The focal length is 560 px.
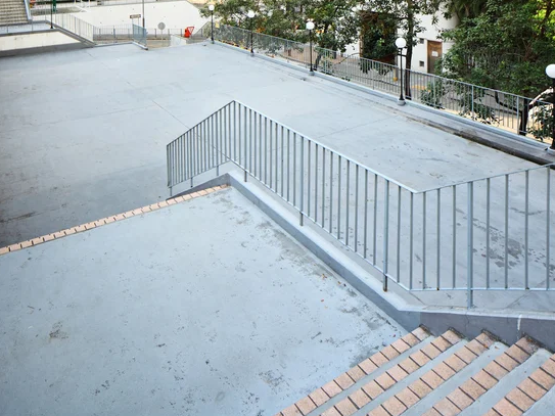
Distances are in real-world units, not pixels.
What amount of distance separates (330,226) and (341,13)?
56.6 ft

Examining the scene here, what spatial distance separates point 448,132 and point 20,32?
17963mm

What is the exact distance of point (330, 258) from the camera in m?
5.36

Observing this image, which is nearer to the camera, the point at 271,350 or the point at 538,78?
the point at 271,350

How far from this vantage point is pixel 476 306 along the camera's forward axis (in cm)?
472

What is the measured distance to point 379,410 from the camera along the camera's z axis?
3315mm

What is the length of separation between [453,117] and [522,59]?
20.9 ft

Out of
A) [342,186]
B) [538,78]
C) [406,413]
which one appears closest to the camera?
[406,413]

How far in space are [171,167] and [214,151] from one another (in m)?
1.47

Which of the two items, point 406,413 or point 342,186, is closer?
point 406,413

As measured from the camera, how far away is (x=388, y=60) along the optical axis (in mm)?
27330

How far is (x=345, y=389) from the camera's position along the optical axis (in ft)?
12.3

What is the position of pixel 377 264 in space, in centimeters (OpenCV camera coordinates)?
(97, 55, 546)

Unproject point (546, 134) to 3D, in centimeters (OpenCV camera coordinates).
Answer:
(535, -146, 1114)

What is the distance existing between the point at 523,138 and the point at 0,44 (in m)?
19.1

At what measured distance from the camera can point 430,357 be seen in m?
3.97

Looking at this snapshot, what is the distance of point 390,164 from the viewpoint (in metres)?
8.56

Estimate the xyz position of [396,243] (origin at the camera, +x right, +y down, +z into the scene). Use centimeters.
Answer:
(124, 37, 586)

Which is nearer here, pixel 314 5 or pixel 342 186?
pixel 342 186

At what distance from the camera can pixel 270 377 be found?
4067 millimetres

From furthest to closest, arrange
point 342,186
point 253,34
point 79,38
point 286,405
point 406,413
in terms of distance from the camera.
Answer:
point 79,38 > point 253,34 > point 342,186 > point 286,405 > point 406,413

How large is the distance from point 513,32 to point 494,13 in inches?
62.4

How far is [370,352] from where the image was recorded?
14.2ft
